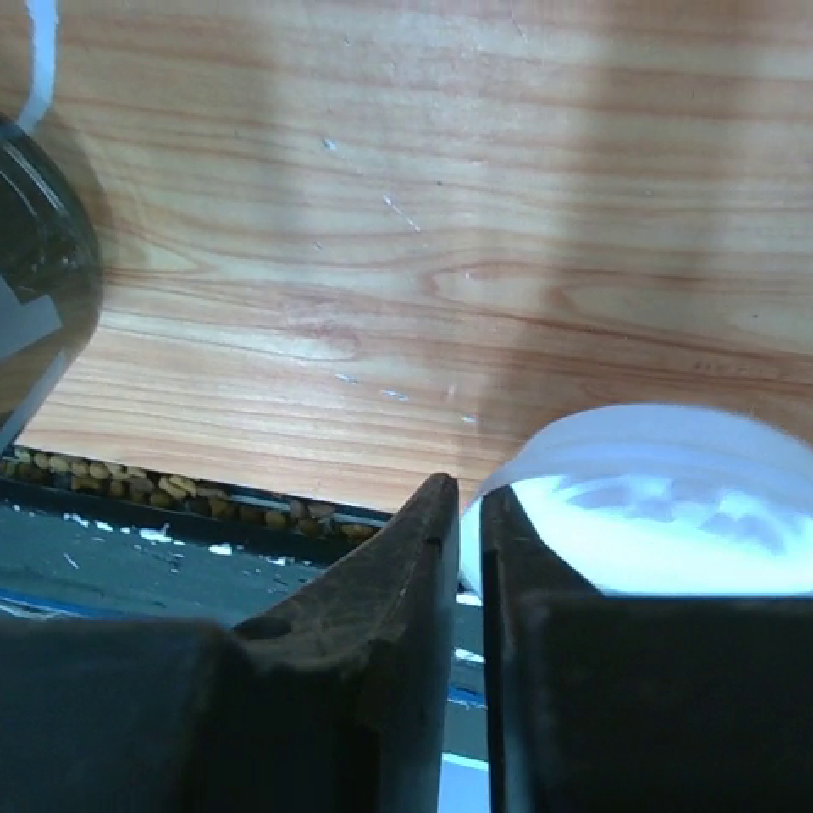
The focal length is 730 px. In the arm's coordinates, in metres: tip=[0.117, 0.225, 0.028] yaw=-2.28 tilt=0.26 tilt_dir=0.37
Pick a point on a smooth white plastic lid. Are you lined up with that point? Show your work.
Smooth white plastic lid: at (686, 503)
Going straight down, the gripper lands at: (487, 435)
Gap right in the picture ≈ 0.044 m
Gap up in the picture ≈ -0.004 m
Picture right, in the arm's axes = (cos(yaw), sin(yaw)) = (cos(-2.28), sin(-2.28)) = (-0.651, -0.759)
Picture up, in the arm's axes = (-sin(yaw), cos(yaw)) = (0.759, -0.651)
Move = gap right * picture right + gap up * picture up = 0.044 * (-0.651, -0.759) + (-0.004) * (0.759, -0.651) = (-0.032, -0.031) m
Target = tip + move = (0.117, 0.225) + (-0.032, -0.031) = (0.085, 0.194) m
Distance to move = sqrt((-0.032)^2 + (-0.031)^2) = 0.045 m
Lined up (within 0.02 m)? 0.045 >= 0.02, so no
